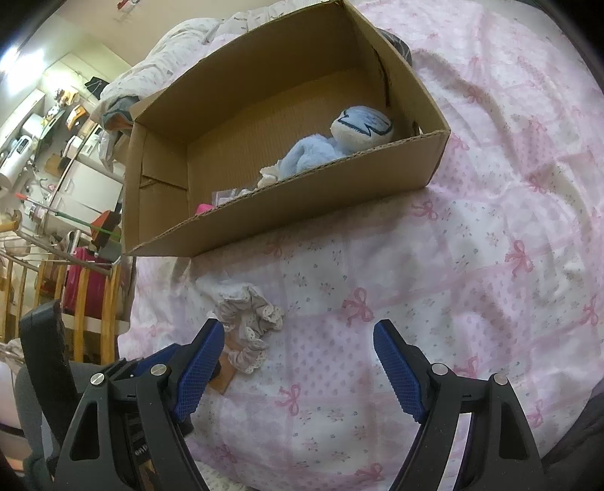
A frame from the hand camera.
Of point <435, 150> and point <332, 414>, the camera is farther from point <332, 414>.
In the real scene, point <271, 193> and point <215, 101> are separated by 8.0 inches, point to point.
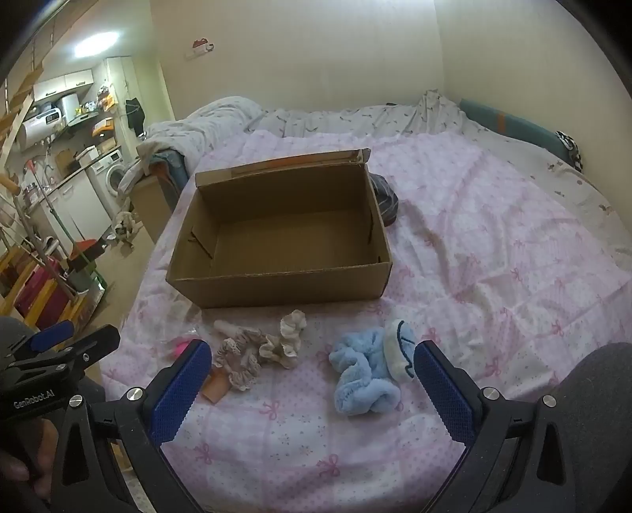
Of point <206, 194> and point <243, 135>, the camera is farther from point <243, 135>.
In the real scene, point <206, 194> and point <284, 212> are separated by 5.8 inches, point to point.
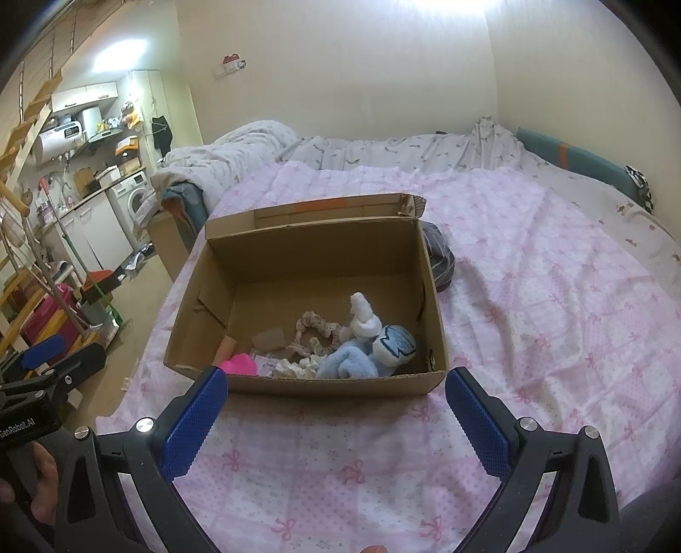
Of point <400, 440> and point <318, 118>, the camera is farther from point <318, 118>.
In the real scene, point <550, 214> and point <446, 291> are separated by 19.3 inches, point to point.
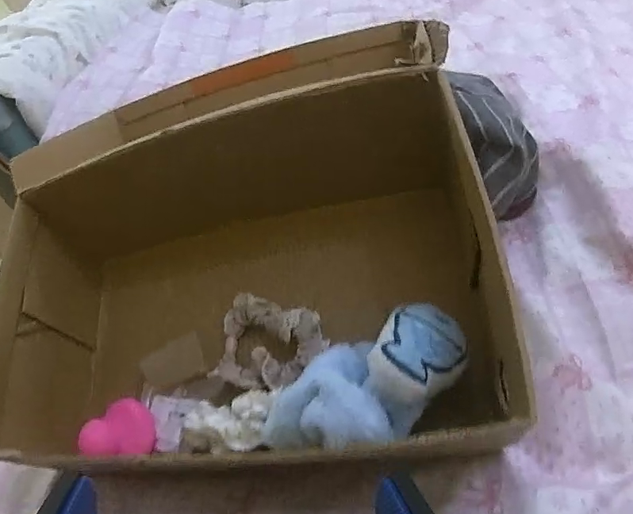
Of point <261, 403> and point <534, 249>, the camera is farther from point <534, 249>.
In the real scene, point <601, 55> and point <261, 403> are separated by 21.1 inches, point to point.
